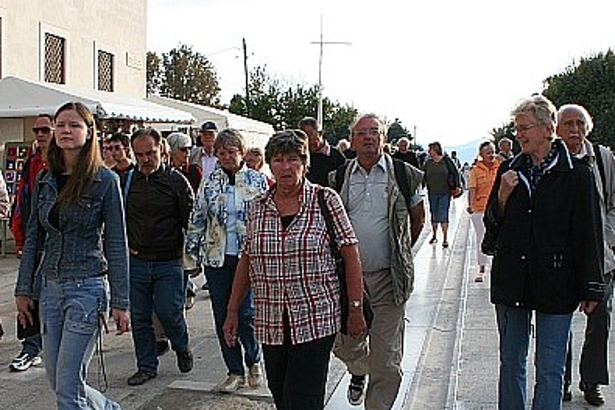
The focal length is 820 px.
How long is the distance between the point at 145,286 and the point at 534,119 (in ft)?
11.0

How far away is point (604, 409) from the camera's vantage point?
18.7ft

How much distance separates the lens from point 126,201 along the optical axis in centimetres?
649

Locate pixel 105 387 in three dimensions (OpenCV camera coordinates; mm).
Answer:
(-1543, 1389, 6162)

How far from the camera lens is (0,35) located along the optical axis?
52.6 ft

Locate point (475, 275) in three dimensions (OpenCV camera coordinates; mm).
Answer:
(2555, 1069, 12483)

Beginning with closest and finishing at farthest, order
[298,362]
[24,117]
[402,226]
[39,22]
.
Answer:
[298,362] → [402,226] → [24,117] → [39,22]

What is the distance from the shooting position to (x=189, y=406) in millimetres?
5719

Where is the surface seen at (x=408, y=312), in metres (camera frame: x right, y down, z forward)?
(1.17, 1.24, 9.46)

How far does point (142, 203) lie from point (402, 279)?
8.05 feet

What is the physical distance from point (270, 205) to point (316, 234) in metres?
0.31

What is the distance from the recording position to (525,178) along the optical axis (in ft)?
15.4

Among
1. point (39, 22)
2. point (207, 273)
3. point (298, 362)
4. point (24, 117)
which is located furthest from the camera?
point (39, 22)

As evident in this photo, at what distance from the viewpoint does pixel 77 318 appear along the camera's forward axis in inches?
160

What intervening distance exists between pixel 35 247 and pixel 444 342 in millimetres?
4703

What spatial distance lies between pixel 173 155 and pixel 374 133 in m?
4.23

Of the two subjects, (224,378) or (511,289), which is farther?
(224,378)

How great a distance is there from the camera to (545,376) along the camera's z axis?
4572 millimetres

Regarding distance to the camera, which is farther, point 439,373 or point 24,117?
point 24,117

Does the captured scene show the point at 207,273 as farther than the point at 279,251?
Yes

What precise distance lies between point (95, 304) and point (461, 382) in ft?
10.9

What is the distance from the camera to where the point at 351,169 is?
526 centimetres

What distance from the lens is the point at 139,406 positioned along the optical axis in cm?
571
